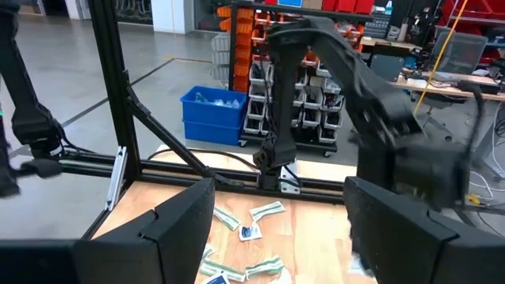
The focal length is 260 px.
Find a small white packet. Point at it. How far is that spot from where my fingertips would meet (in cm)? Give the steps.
Where the fingertips would meet: at (277, 187), depth ≈ 10.9 cm
Small white packet: at (249, 233), depth ≈ 56.7 cm
Ahead = object depth - fingertip depth = 56.7 - 10.9 = 45.8 cm
Right of the fingertips ≈ -1.8 cm
Down from the fingertips ≈ 18.0 cm
Total distance = √(ahead² + right² + down²) = √(45.8² + (-1.8)² + 18.0²) = 49.2 cm
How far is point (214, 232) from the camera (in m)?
0.562
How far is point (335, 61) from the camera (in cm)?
39.2
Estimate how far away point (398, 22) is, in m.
4.790
